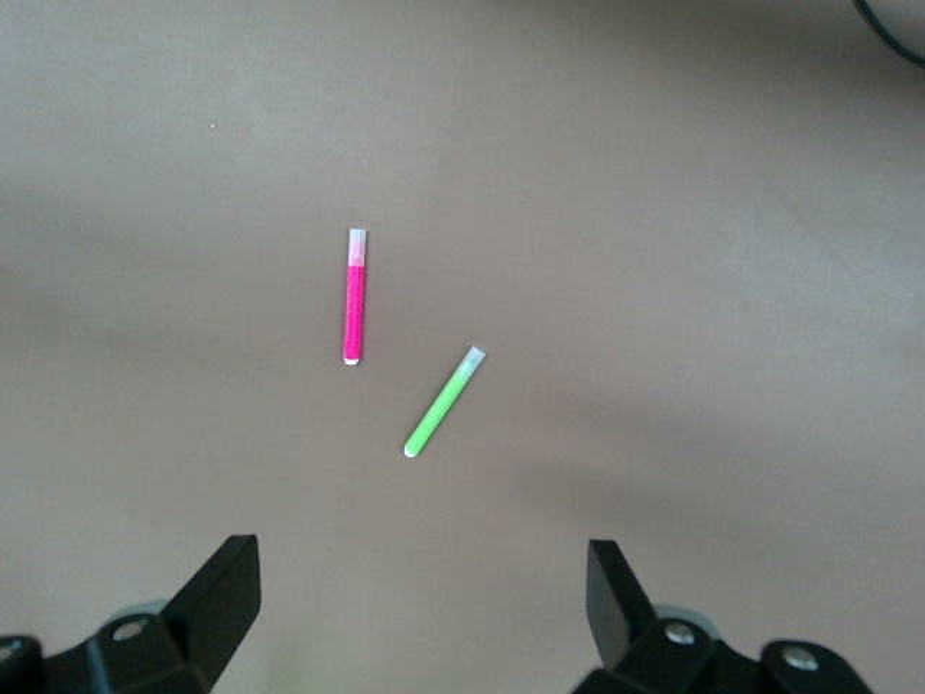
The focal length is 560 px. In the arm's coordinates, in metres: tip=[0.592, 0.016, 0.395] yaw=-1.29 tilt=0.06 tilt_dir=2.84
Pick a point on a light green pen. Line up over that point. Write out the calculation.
Light green pen: at (467, 367)
Going straight down, the gripper lands at: (465, 341)
Offset right in the picture ≈ 0.002 m
Offset up in the picture ≈ -0.026 m
Picture right, in the arm's axes = (cos(yaw), sin(yaw)) = (cos(-1.29), sin(-1.29)) = (0.277, -0.961)
Picture up, in the arm's axes = (-sin(yaw), cos(yaw)) = (0.961, 0.277)
Move = offset right × picture right + offset up × picture up = 0.002 × (0.277, -0.961) + (-0.026) × (0.961, 0.277) = (-0.024, -0.009) m
Goal = tip + move = (0.592, 0.016) + (-0.024, -0.009) = (0.568, 0.007) m
Distance to move = √((-0.024)² + (-0.009)²) = 0.026 m
Already lined up (within 0.02 m)? 0.026 ≥ 0.02, so no
